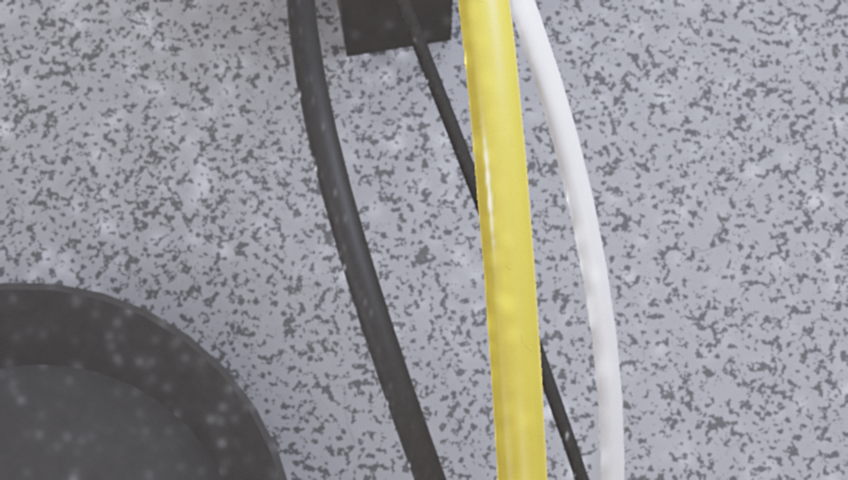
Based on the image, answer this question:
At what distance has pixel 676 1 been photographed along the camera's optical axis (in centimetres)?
79.8

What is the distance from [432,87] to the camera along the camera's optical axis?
1.638ft

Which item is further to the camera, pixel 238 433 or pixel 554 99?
pixel 238 433

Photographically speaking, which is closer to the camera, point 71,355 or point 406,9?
point 406,9

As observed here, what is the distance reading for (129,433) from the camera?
73.5cm

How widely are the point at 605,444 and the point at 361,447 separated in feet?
0.643

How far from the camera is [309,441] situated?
0.738 m

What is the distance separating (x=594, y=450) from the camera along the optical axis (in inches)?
29.01

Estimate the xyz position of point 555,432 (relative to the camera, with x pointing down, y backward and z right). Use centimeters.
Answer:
(8.5, -73.9, 5.8)

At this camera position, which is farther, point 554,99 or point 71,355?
point 71,355

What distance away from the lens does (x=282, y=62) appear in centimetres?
78.9

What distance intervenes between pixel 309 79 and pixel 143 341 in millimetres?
253

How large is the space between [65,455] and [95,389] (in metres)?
0.032

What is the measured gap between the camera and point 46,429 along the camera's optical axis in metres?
0.735

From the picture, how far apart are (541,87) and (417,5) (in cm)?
24.3

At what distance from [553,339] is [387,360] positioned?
0.282m

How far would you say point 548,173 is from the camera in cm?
77.4

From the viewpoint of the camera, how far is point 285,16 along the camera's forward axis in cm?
79.6

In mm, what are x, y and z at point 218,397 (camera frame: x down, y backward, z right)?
(67, -709, -87)

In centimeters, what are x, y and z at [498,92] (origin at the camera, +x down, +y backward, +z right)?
(-3.9, -43.9, 2.0)

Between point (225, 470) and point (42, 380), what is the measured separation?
9.3 cm
